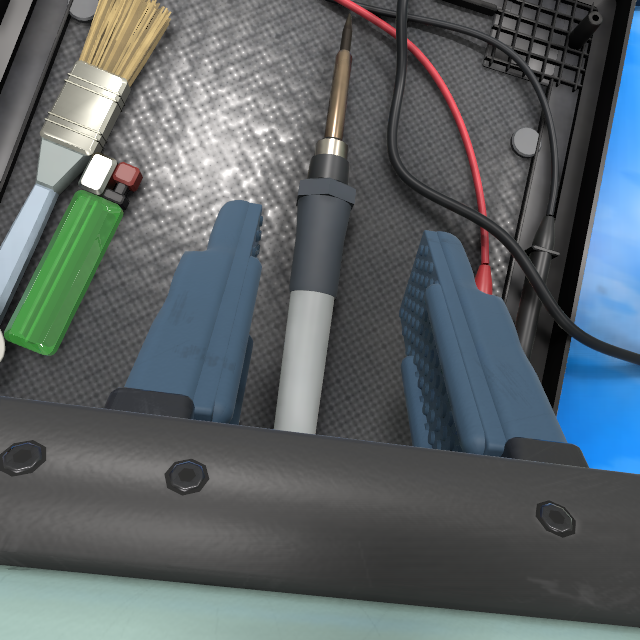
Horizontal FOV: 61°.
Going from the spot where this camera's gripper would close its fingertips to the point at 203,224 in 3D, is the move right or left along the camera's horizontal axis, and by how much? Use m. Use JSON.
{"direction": "left", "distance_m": 0.052}

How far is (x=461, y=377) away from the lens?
9.9 cm

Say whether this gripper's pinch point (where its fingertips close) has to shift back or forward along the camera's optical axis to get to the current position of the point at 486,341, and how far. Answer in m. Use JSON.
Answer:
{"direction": "back", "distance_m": 0.045}

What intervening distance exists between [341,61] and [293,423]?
0.481ft

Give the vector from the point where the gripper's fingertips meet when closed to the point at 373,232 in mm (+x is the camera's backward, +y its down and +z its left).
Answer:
(-77, -20, -18)

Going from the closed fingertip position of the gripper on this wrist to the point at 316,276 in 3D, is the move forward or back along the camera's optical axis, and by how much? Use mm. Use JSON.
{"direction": "forward", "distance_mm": 51}

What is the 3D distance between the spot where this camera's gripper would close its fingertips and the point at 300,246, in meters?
0.06

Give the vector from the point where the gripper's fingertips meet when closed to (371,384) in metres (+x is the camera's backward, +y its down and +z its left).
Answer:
(-0.068, 0.043, -0.017)

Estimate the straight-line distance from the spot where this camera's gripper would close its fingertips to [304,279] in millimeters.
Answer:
52

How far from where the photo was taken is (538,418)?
0.09 metres

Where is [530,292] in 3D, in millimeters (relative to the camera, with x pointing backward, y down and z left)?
(-222, -11, -86)

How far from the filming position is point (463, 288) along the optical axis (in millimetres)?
122

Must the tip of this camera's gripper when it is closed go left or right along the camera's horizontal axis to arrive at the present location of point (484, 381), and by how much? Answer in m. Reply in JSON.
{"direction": "right", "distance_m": 0.026}

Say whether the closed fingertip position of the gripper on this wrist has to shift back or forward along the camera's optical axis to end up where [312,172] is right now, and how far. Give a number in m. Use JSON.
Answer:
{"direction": "forward", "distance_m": 0.061}

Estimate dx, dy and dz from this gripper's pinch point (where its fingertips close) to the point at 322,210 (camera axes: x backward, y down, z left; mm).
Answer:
(-54, -25, 3)

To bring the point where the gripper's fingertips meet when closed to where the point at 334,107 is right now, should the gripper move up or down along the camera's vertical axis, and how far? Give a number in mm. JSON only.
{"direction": "up", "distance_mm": 69}

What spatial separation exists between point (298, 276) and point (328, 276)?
11mm

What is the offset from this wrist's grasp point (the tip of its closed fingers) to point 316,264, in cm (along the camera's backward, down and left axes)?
(-5.2, -0.4, 0.6)

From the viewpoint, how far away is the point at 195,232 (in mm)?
222

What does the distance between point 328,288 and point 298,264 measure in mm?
15
